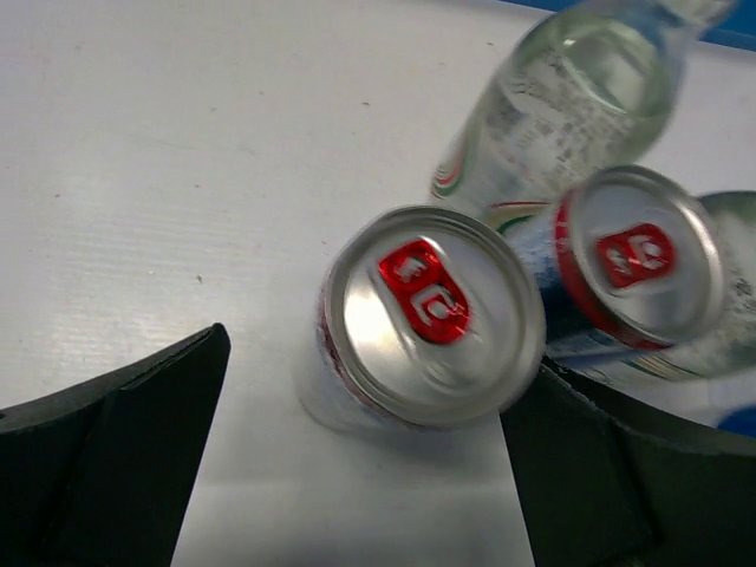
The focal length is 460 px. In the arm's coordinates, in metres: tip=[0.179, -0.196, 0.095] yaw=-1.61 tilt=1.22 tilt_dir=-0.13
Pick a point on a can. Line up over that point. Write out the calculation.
Can: pixel (429, 337)
Going straight down, the gripper lands at: (357, 341)
Error right in the picture: about 0.005 m
Error up in the picture: about -0.009 m
Picture right, in the arm's axes = (cos(yaw), sin(yaw)) = (cos(-1.61), sin(-1.61)) = (-0.039, -0.999)
Picture up, in the arm's axes = (-sin(yaw), cos(yaw)) = (0.999, -0.039)
Move = error right * picture right + error up * picture up = 0.005 * (-0.039, -0.999) + (-0.009) * (0.999, -0.039) = (-0.009, -0.005) m
Target = tip + move = (0.179, -0.196) + (-0.009, -0.005) = (0.170, -0.201) m
Distance to move = sqrt((-0.009)^2 + (-0.005)^2) = 0.010 m
Lined up to begin with (within 0.02 m)? 0.010 < 0.02, so yes
